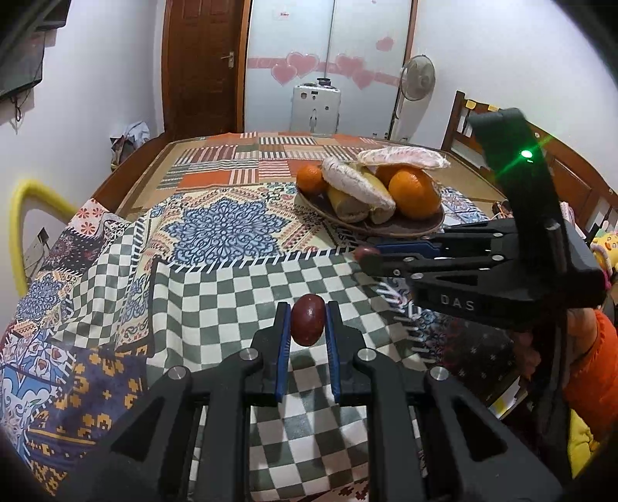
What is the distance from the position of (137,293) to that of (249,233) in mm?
129

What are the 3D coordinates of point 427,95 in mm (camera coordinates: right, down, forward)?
(1004, -1299, 1522)

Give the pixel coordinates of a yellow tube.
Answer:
(16,222)

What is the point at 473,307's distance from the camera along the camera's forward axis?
0.291 ft

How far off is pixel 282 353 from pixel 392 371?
0.131ft

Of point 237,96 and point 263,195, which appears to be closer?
point 263,195

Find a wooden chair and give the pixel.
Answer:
(571, 170)

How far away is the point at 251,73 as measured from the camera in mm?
1547

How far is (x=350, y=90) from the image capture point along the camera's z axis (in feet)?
5.853

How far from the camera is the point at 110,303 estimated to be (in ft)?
0.565

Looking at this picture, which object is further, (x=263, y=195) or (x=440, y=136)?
(x=440, y=136)

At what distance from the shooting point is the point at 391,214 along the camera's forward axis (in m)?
0.252

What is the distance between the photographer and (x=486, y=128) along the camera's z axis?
0.074 m

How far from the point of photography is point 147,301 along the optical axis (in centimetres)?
14.5

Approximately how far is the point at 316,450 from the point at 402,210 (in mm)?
243

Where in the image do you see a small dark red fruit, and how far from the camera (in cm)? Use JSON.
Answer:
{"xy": [308, 320], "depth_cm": 10.9}

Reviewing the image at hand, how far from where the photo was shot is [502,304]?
0.256ft

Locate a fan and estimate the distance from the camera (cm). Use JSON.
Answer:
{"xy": [417, 77], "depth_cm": 131.9}

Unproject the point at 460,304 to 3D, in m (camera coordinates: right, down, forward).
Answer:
(0.071, 0.026, 0.093)

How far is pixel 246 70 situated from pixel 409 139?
1608mm

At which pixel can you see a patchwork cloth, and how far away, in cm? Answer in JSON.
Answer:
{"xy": [224, 228], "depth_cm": 24.7}

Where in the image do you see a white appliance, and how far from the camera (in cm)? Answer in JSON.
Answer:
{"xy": [314, 108], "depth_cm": 153.9}
